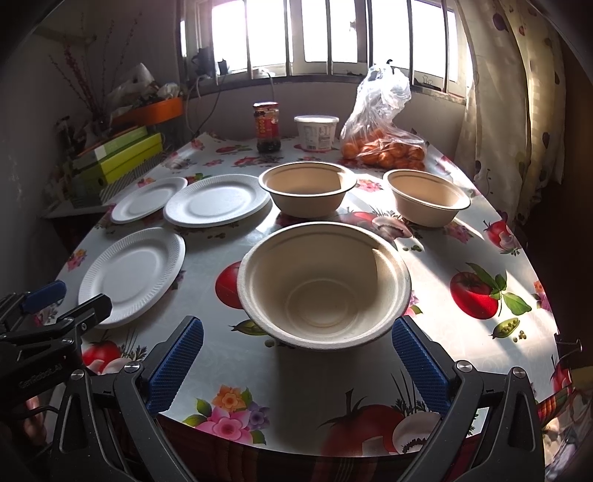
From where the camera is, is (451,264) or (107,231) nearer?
(451,264)

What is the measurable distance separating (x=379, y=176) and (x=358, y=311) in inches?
12.91

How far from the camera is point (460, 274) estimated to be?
21.5cm

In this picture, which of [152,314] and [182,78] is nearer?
[152,314]

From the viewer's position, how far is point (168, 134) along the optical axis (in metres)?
0.686

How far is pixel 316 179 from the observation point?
0.341m

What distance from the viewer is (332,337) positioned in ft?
0.568

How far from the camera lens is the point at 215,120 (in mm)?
722

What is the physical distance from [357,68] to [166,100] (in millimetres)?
678

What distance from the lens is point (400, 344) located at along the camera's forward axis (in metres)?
0.098

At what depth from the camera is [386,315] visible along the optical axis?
0.144 metres

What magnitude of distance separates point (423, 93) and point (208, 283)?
843 millimetres

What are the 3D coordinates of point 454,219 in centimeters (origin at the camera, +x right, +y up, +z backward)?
(25.3, 5.3, -29.9)

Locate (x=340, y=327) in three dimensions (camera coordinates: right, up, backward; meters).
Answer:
(0.037, -0.062, -0.181)

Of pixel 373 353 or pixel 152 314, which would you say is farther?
pixel 152 314

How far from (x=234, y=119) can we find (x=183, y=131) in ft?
0.745

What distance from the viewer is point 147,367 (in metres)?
0.064
